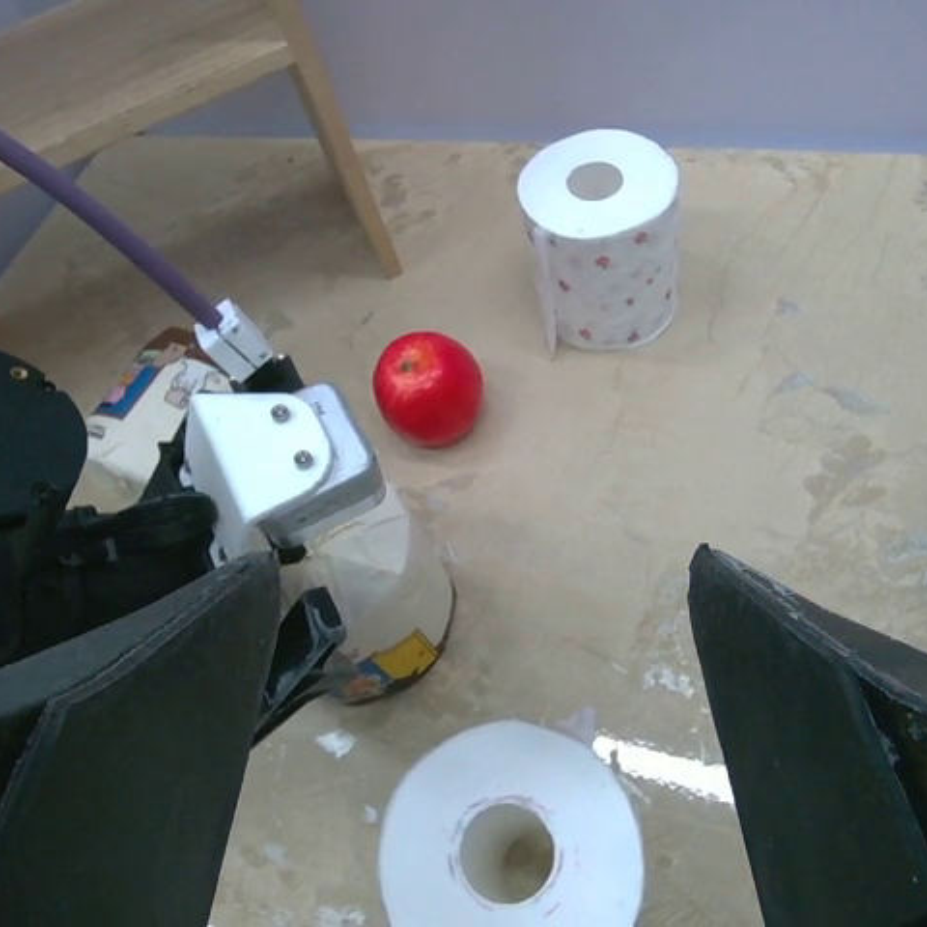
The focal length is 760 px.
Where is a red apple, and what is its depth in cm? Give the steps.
Location: (427, 377)
Edge pixels: (427, 333), (427, 447)
Size in pixels = 447 - 333 = 114 px
True size ~ 7.8 cm
Depth = focal length * true size / size in pixels = 760 * 7.8 / 114 = 52.0 cm
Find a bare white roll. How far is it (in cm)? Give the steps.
Location: (508, 829)
Edge pixels: (383, 823), (636, 823)
Size in pixels = 636 - 383 = 253 px
True size ~ 10.6 cm
Depth = focal length * true size / size in pixels = 760 * 10.6 / 253 = 31.8 cm
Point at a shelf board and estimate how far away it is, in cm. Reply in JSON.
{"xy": [80, 78], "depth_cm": 51.1}
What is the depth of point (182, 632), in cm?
10.3
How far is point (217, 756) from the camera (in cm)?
11.6
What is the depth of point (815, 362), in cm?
53.4
